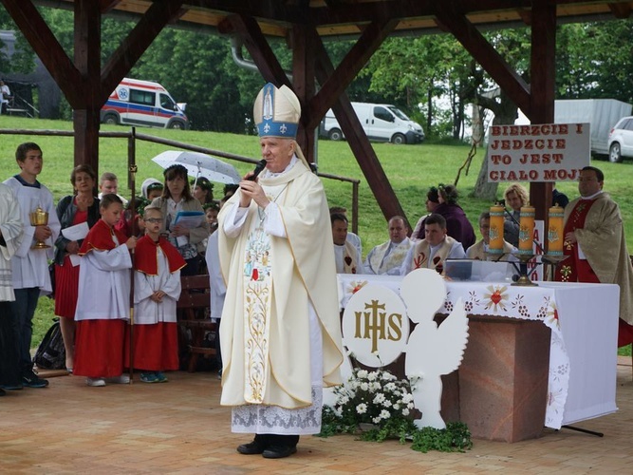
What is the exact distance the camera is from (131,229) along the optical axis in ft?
32.9

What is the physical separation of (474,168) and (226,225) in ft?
83.0

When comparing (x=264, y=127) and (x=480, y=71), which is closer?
(x=264, y=127)

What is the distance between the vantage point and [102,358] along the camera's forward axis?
9.34m

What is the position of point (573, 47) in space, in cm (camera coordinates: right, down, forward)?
(527, -388, 2362)

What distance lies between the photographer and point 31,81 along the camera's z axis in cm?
3711

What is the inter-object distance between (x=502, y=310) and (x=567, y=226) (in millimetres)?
4008

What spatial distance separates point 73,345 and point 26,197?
154 centimetres

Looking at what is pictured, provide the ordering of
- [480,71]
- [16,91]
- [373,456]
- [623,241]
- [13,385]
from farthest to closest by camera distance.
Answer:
[16,91] > [480,71] > [623,241] > [13,385] > [373,456]

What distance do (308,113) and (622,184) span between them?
1657cm

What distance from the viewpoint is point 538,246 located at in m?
9.35

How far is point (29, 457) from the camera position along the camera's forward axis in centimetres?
629

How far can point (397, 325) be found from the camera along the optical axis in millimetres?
7233

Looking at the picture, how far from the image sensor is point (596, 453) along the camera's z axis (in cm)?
674

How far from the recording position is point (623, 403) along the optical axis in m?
8.95

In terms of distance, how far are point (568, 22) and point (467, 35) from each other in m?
1.38

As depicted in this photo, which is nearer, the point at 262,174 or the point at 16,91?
the point at 262,174

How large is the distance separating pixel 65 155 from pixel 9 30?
11063 mm

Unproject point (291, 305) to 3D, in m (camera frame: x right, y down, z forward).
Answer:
(-0.14, 0.39, 6.55)

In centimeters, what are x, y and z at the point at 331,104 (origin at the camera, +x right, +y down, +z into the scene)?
(17, -145, 1262)

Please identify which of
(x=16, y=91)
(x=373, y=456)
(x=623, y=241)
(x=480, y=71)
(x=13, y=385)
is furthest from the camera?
(x=16, y=91)

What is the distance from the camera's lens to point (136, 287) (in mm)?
9601

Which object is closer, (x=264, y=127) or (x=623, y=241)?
(x=264, y=127)
